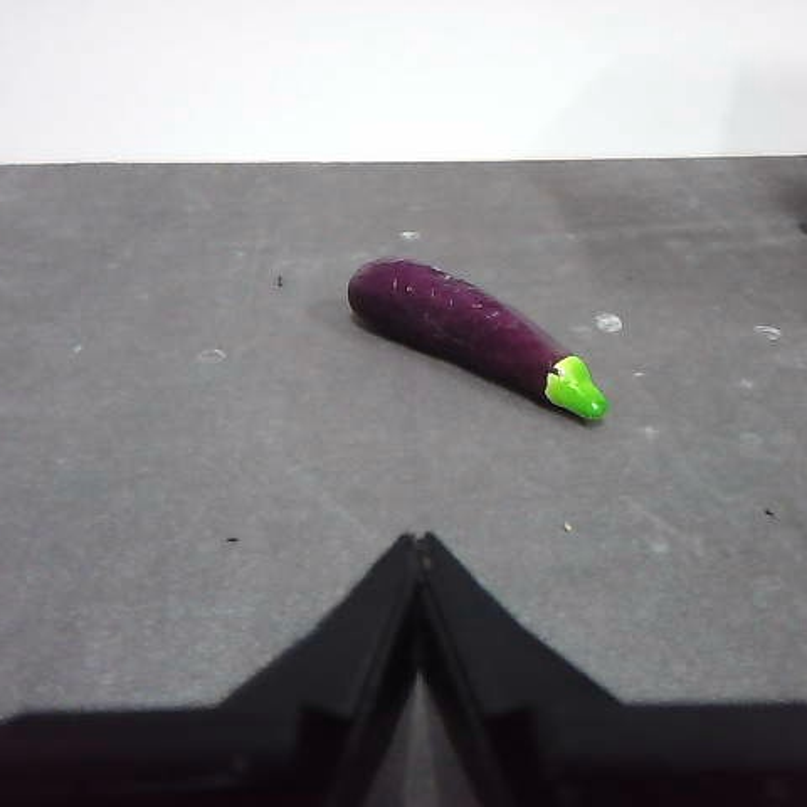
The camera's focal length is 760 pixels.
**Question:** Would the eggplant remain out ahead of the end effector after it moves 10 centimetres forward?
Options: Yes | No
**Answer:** Yes

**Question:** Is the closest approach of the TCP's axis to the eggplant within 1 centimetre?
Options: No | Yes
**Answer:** No

